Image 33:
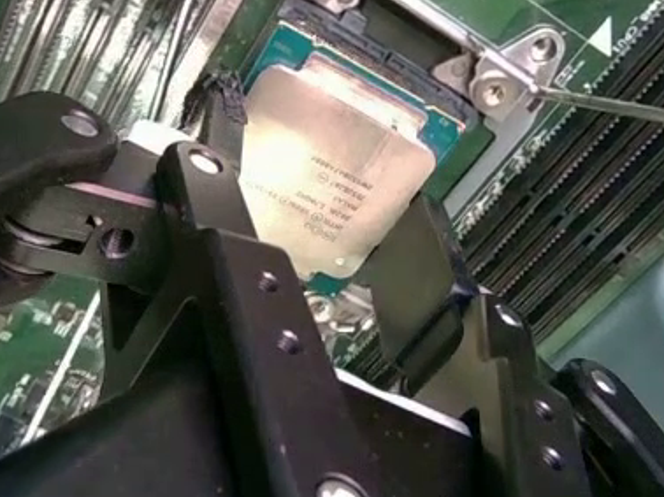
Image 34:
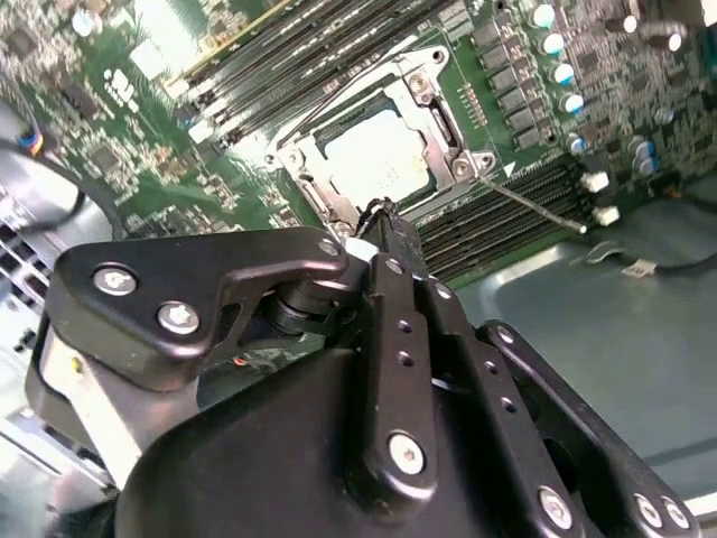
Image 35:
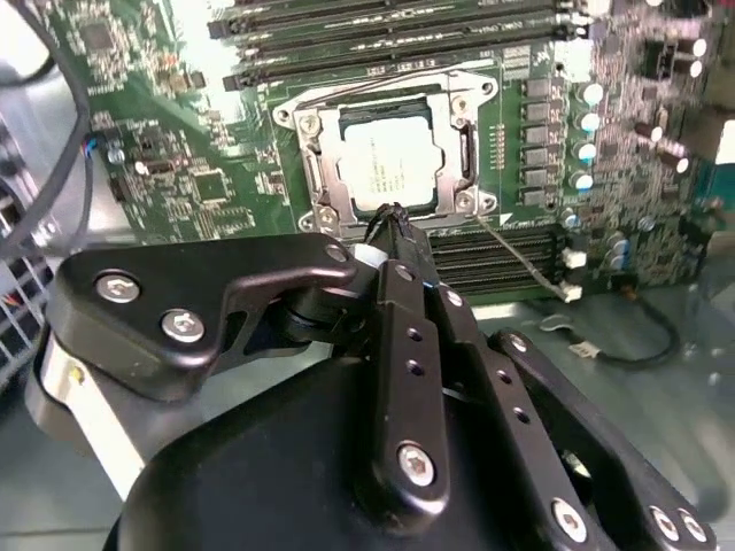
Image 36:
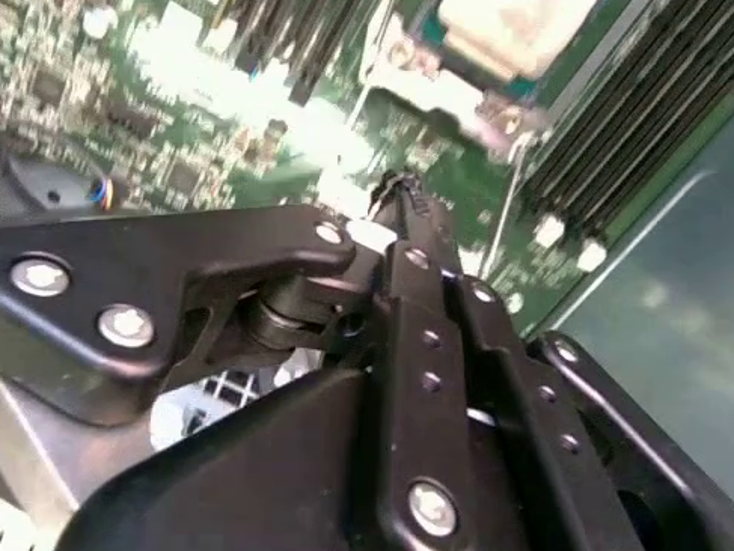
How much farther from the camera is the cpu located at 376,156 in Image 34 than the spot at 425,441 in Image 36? 5.6 inches
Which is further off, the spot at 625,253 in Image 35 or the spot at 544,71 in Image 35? the spot at 625,253 in Image 35
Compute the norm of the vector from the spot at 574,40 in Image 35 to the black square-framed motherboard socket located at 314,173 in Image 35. 5.1 inches
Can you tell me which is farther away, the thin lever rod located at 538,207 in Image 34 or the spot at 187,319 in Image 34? the thin lever rod located at 538,207 in Image 34
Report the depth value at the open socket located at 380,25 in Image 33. 5.9 inches
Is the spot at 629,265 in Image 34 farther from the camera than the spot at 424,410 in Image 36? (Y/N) Y
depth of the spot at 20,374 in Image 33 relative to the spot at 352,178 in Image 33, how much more 1.9 inches
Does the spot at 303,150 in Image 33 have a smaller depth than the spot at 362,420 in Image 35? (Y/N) N
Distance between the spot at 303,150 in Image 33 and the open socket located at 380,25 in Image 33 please 1.2 inches
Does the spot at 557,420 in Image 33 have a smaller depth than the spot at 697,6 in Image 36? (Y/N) Y
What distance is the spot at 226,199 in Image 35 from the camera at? 9.3 inches
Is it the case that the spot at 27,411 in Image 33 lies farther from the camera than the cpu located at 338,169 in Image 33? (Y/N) Y
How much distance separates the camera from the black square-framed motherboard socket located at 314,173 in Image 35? 8.7 inches
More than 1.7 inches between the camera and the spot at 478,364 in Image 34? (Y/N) Y
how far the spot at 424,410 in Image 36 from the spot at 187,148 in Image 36 7.3 inches
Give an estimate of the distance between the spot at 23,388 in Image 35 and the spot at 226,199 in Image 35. 6.1 inches
